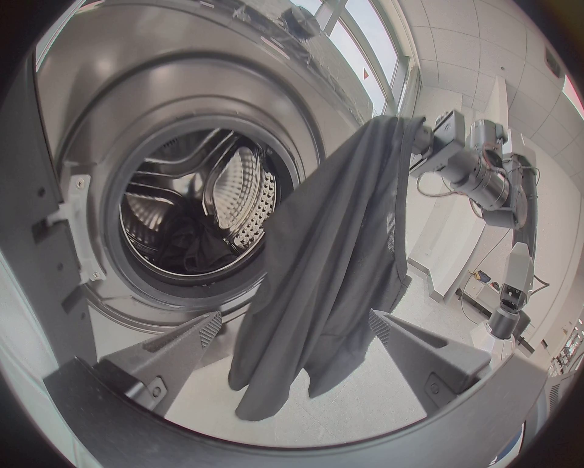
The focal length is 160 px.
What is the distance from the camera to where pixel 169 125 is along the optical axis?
0.116m

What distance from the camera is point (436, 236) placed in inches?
70.12

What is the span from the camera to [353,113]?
27.2cm

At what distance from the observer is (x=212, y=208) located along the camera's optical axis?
47.5cm

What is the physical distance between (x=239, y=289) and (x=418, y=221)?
2.308 m

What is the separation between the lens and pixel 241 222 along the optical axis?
58.6 centimetres

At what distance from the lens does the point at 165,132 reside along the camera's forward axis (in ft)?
0.381

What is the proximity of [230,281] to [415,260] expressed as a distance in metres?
2.654

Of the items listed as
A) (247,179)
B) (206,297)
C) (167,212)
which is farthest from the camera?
(247,179)

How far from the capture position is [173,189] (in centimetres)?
36.7

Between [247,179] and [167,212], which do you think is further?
[247,179]

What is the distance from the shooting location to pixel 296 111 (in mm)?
205

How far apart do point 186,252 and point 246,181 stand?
0.322m

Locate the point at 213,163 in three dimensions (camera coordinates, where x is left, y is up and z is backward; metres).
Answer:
(0.228, 0.207, -0.410)

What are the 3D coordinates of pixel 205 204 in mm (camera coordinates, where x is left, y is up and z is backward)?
(266, 91, -447)

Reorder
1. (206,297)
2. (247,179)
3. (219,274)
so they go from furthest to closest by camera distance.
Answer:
(247,179) > (219,274) > (206,297)

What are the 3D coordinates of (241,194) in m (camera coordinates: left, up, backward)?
(0.178, 0.142, -0.547)

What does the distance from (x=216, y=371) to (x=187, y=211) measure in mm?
502

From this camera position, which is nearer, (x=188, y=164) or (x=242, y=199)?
(x=188, y=164)

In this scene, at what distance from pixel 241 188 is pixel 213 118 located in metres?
0.407

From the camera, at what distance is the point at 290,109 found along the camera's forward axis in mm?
198

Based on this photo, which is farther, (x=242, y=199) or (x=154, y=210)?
(x=242, y=199)

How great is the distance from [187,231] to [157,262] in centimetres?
15.0
